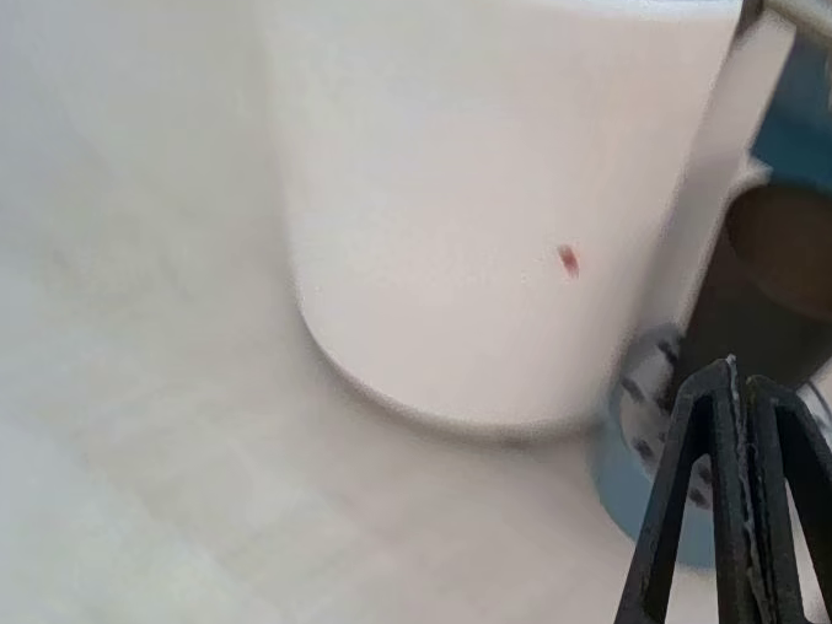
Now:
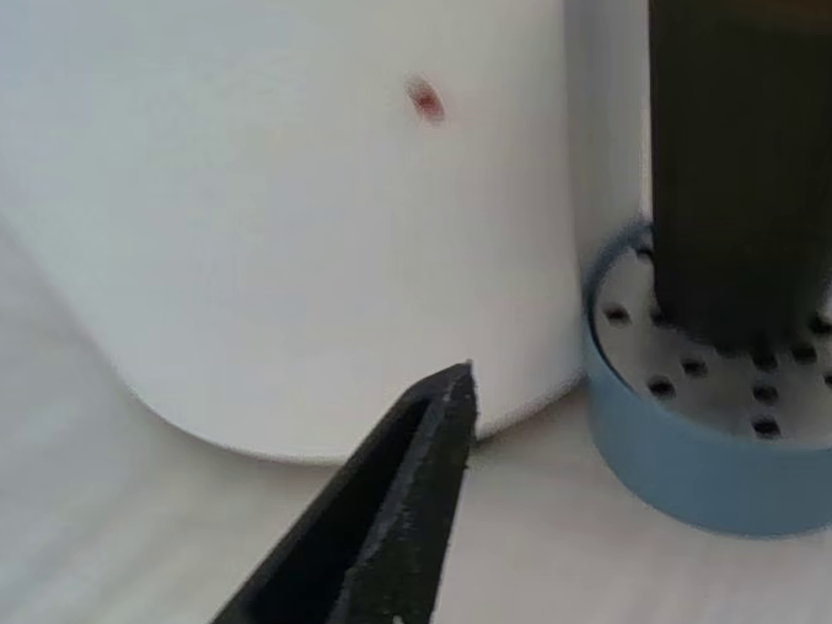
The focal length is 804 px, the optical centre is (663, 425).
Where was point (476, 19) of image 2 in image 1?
[613, 227]
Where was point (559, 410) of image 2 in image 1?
[577, 438]
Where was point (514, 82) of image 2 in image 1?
[621, 259]
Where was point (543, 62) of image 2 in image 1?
[643, 251]
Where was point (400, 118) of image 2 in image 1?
[550, 262]
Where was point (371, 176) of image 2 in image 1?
[521, 284]
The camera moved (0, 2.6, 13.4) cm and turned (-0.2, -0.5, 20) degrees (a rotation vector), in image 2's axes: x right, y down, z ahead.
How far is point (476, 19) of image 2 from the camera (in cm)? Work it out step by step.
Match in image 1: (613, 227)
Lens distortion: small
With the camera's turn undone = (613, 227) rotated by (0.2, 0.5, -20) degrees = (555, 252)
Disparity in y = 252 - 19 = 233 px
Pixels from centre = 252 - 425 = -173 px
Depth = (focal length · move down - pixels from centre · move ahead) / disparity = (804 · 2.6 - (-173) · 13.4) / 233 = (2090.4 - (-2318.2)) / 233 = 4408.6 / 233 = 18.9 cm
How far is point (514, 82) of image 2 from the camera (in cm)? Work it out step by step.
Match in image 1: (621, 259)
Lens distortion: small
With the camera's turn undone = (621, 259) rotated by (0.2, 0.5, -20) degrees = (573, 279)
Disparity in y = 279 - 82 = 197 px
Pixels from centre = 279 - 425 = -146 px
Depth = (focal length · move down - pixels from centre · move ahead) / disparity = (804 · 2.6 - (-146) · 13.4) / 197 = (2090.4 - (-1956.4)) / 197 = 4046.8 / 197 = 20.5 cm
